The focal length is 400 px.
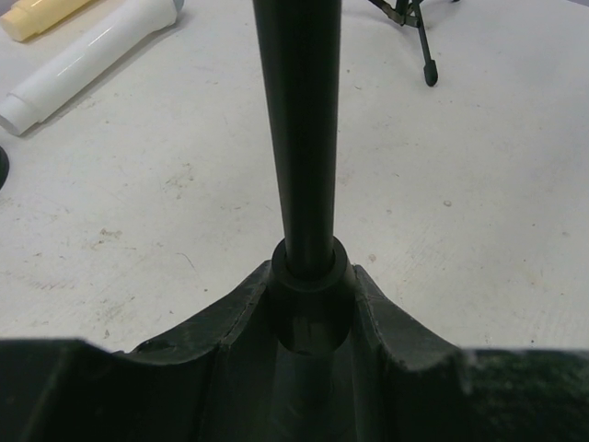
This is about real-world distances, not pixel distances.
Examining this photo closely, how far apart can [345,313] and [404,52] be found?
0.387m

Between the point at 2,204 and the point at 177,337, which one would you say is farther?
the point at 2,204

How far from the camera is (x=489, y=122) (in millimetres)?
351

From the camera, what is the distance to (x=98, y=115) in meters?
0.372

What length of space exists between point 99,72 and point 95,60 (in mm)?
11

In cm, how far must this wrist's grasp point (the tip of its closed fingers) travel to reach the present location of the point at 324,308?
4.4

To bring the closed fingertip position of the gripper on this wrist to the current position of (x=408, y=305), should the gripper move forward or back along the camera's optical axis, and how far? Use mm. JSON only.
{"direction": "forward", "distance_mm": 102}

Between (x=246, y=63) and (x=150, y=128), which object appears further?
(x=246, y=63)

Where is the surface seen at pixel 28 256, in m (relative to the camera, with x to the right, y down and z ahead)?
(-0.181, 0.024, 0.286)

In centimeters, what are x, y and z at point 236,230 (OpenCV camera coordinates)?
(-4.1, 0.7, 29.1)

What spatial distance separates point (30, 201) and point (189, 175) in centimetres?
11.7

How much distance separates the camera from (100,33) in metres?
0.396

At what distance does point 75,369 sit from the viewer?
0.114 ft

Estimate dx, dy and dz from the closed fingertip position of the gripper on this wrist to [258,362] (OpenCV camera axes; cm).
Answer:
(-1.6, 1.5, -5.3)

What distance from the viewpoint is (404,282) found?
26.1 cm

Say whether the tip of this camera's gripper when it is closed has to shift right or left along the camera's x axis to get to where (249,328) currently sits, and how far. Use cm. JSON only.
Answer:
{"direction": "left", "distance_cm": 1.7}

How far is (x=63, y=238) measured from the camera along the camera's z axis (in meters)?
0.293

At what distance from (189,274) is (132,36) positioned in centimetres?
28.1

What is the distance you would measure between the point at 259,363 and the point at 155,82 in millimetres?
368

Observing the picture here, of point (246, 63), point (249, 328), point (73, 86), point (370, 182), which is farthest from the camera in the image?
point (246, 63)

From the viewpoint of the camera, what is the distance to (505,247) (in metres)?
0.272

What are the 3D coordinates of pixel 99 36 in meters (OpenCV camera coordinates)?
(-0.184, -0.176, 0.395)

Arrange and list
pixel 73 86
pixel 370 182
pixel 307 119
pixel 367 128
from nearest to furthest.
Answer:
pixel 307 119
pixel 370 182
pixel 367 128
pixel 73 86

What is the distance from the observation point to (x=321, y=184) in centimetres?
7.9

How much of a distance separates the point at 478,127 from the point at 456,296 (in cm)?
17.6

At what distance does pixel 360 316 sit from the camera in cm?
9.4

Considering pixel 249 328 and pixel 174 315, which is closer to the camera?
pixel 249 328
